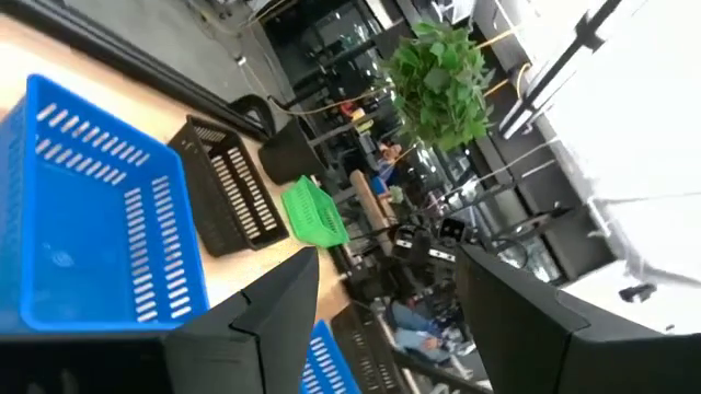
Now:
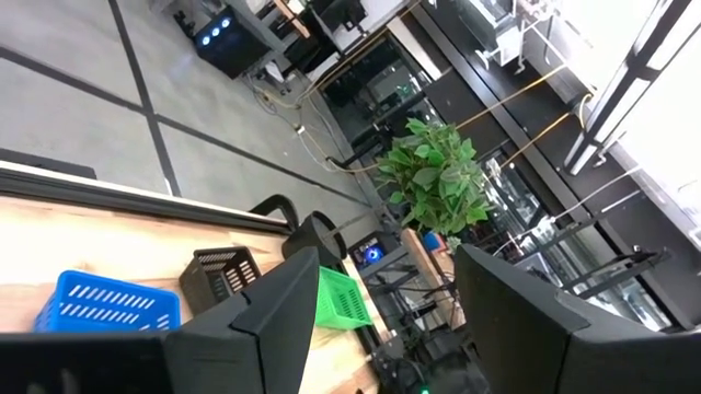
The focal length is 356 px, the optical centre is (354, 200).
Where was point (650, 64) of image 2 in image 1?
[597, 32]
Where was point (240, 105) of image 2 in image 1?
[173, 20]
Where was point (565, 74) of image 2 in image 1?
[510, 41]
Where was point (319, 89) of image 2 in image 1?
[260, 21]
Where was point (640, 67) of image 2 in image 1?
[588, 34]
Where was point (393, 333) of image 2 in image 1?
[359, 258]
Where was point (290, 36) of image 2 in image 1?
out of view
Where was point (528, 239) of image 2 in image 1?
[453, 198]
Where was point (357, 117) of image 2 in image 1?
[300, 59]
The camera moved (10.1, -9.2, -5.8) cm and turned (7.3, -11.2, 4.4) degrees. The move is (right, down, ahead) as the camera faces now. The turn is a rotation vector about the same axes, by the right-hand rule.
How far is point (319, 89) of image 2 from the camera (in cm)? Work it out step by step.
Match in image 1: (260, 21)
Lens distortion: small
Corrected for the turn = (260, 21) rotated by (-7.3, 11.2, -4.4) degrees = (324, 84)
Shift in x = 324 − 319 = 5 px, too small to triangulate
Estimated depth ≈ 514.1 cm
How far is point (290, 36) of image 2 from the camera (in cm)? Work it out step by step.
Match in image 1: out of view, so can't triangulate
Estimated depth ≈ 353.5 cm
